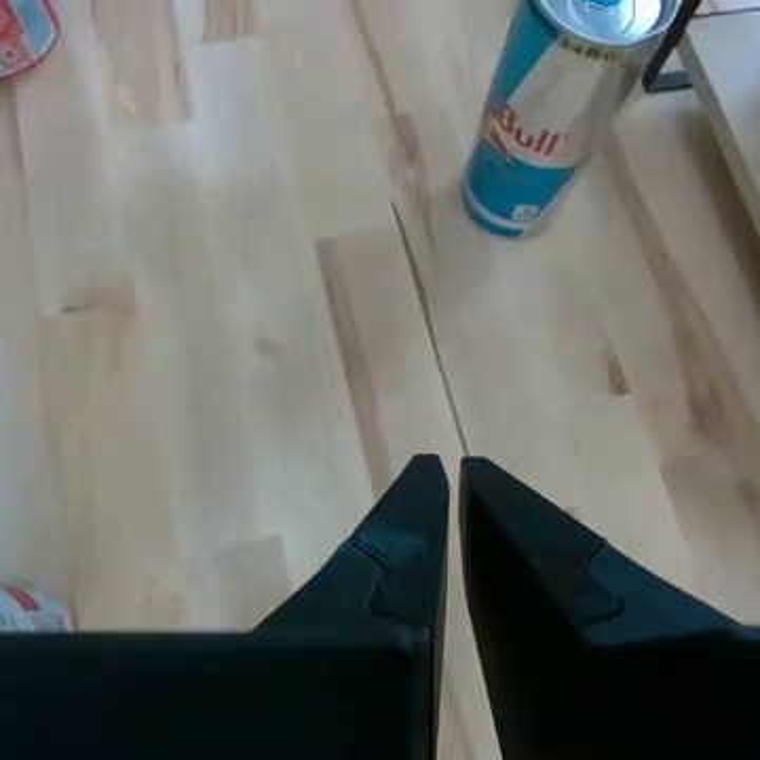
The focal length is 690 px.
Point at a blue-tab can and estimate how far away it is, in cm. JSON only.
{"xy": [581, 45], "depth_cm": 22.7}
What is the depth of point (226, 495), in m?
0.300
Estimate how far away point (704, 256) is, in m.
0.356
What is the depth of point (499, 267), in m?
0.344
